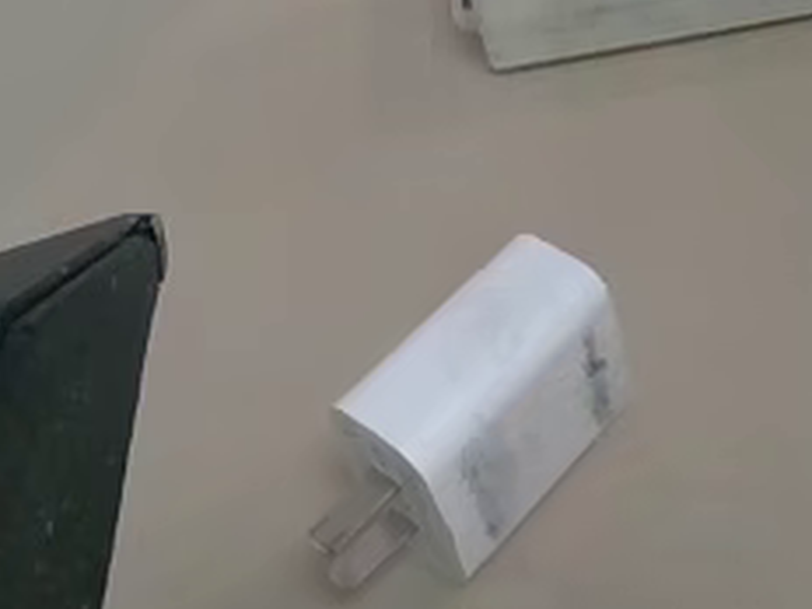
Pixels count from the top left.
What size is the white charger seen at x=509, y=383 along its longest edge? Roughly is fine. 6 cm
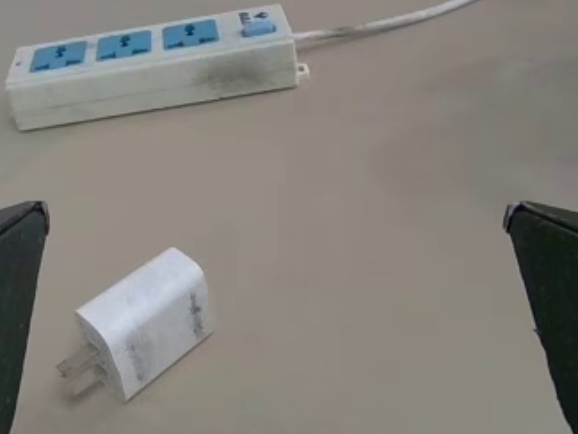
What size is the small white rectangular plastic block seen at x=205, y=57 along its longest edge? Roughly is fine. 16 cm
